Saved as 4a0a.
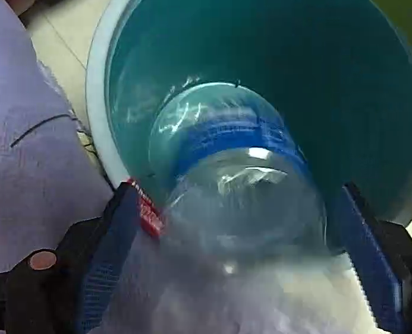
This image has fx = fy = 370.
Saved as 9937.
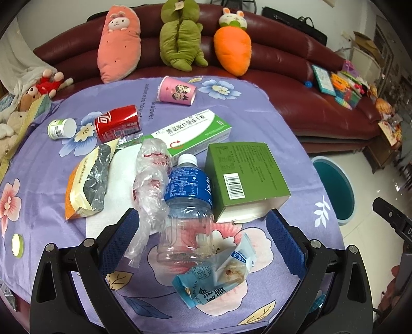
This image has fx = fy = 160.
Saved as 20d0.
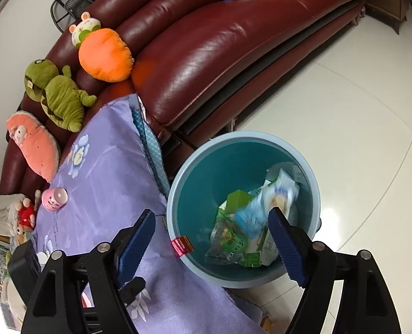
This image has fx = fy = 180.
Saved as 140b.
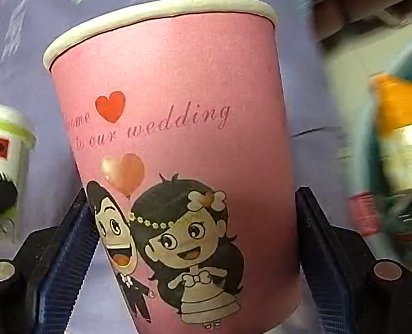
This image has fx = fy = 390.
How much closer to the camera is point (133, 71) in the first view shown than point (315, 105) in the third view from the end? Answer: 415 mm
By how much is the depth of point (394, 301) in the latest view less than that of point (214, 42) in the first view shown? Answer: 229 mm
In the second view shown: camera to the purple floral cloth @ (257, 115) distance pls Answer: 387 mm
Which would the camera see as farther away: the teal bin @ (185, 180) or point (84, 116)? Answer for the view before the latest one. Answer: point (84, 116)
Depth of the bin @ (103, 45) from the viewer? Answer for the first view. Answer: 189 mm
